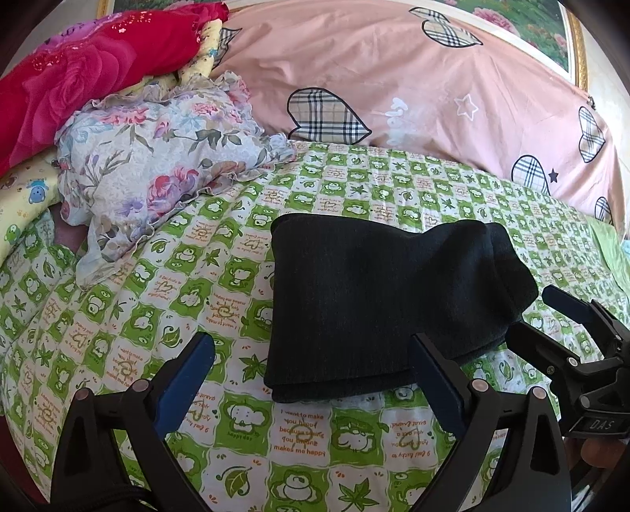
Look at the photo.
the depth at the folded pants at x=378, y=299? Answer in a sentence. Its depth is about 159 mm.
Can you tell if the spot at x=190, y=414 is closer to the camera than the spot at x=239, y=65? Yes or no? Yes.
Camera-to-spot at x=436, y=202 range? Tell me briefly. Close to 355 mm.
